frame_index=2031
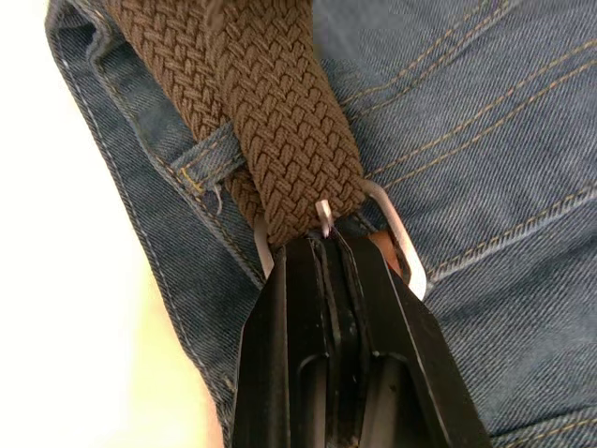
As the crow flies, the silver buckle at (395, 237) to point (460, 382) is 1.8 inches.
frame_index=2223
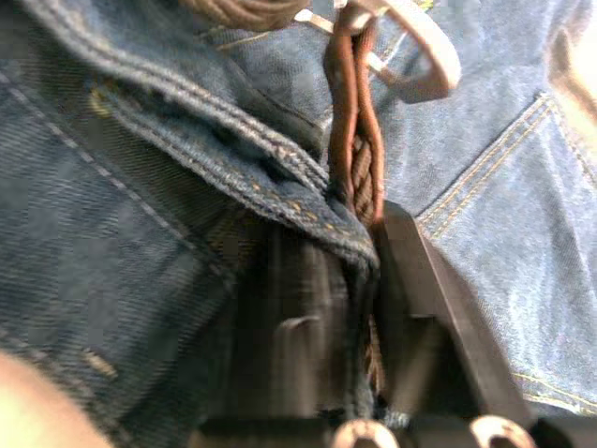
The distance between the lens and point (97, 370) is 3.0 inches.
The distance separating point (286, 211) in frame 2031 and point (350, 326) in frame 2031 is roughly 1.5 inches.
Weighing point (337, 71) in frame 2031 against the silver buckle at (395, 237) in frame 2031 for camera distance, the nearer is the silver buckle at (395, 237) in frame 2031.
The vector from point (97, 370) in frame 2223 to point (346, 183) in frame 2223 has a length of 2.5 inches.
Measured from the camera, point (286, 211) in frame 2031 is 3.6 inches away.
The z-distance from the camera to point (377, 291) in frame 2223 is 2.6 inches.
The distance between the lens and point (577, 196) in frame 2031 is 4.2 inches.
